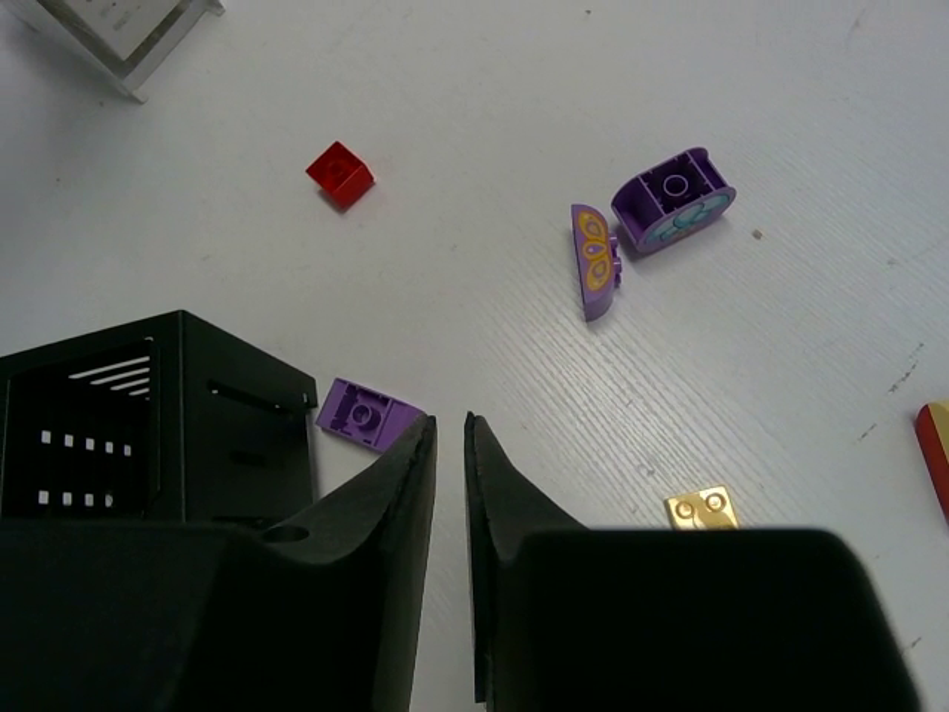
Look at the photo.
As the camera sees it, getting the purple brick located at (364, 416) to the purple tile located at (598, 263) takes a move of 138 mm right, 89 mm up and 29 mm back.
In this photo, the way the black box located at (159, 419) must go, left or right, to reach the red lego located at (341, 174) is right.
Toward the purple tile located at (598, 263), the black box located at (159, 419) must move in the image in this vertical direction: up.
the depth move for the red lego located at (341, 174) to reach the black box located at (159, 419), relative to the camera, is closer
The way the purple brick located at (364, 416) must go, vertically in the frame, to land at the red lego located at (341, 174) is up.
